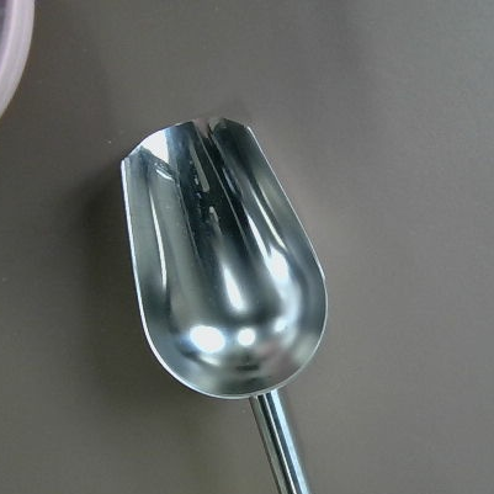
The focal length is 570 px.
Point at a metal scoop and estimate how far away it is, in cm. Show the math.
Position in the image: (223, 282)
Edges: (154, 352), (325, 321)
Size in the image = √((325 - 154)² + (352 - 321)²) = 174 px
Actual size ≈ 9.0 cm
Depth = focal length × actual size / size in the image = 570 × 9.0 / 174 = 29.5 cm
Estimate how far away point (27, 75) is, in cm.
29.7
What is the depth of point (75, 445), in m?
0.35
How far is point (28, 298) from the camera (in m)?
0.33
